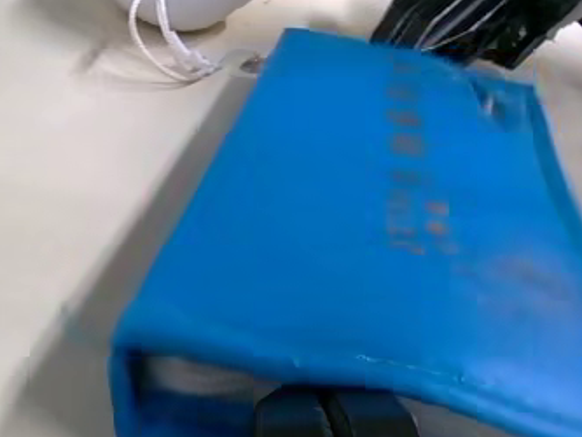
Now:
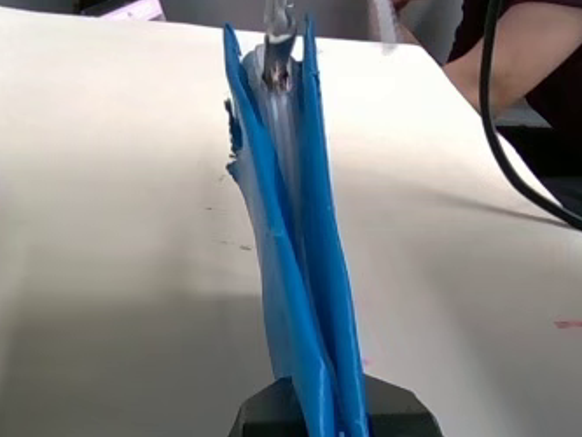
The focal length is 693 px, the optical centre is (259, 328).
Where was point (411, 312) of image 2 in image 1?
hidden
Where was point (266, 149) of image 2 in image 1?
moved
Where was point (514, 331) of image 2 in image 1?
hidden
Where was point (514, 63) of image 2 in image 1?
out of view
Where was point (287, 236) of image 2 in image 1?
on the gripper
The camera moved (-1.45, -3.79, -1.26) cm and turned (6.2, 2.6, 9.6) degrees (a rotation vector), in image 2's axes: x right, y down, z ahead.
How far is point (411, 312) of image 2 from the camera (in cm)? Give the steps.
In image 1: hidden, so can't triangulate
Estimated depth ~ 24.8 cm
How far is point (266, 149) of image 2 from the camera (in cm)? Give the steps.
In image 1: it moved, so can't triangulate
Estimated depth ~ 12.1 cm
